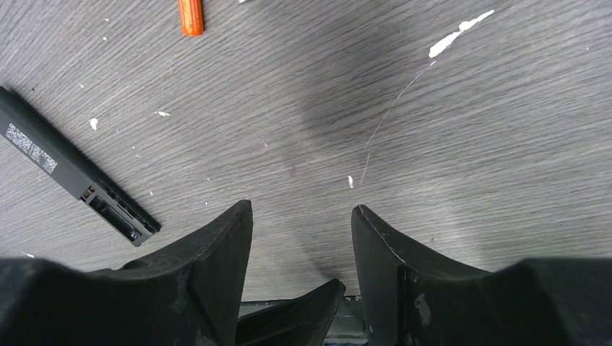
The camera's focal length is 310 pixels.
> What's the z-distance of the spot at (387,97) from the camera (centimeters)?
about 14.9 centimeters
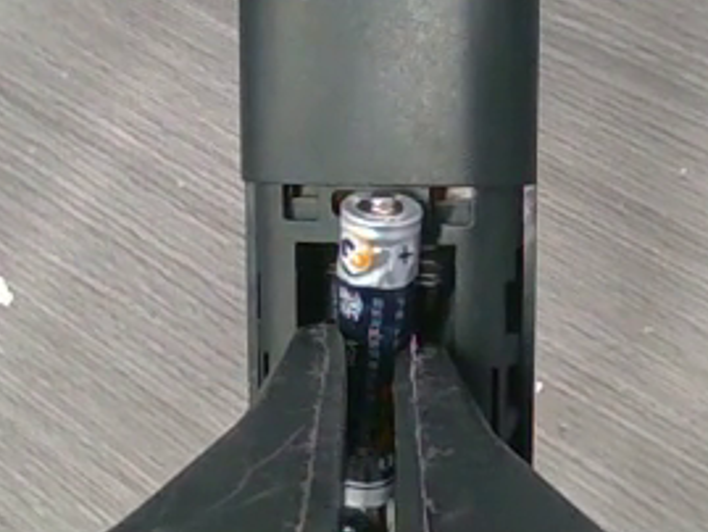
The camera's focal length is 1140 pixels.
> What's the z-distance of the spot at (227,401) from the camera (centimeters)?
about 37.7 centimeters
